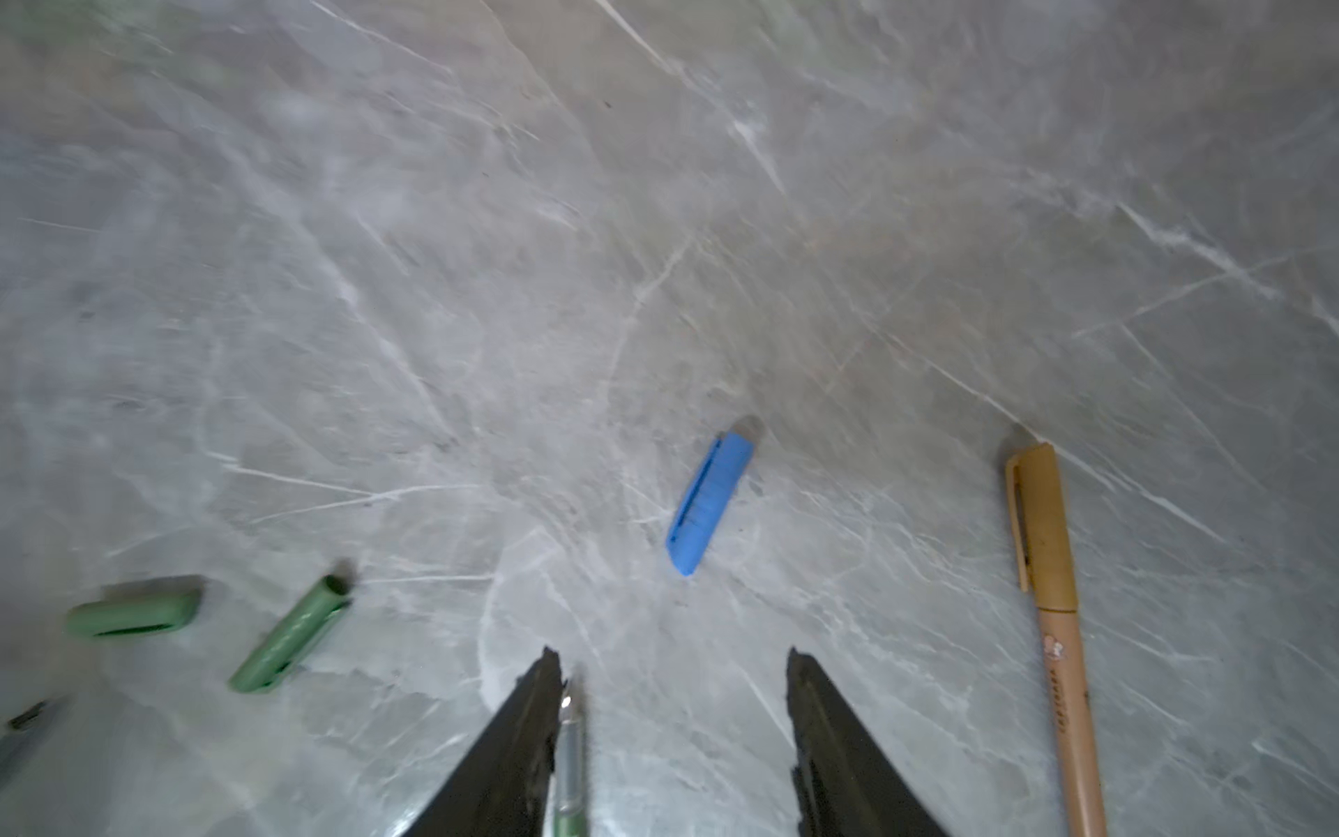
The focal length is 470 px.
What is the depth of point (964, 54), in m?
0.23
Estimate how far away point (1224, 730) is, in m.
0.17
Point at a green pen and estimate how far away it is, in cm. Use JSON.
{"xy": [569, 754], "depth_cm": 18.9}
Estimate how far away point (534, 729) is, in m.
0.07
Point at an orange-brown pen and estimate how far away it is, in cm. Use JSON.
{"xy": [1029, 472], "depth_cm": 18.3}
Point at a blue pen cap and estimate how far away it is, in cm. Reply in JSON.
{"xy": [722, 466], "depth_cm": 19.6}
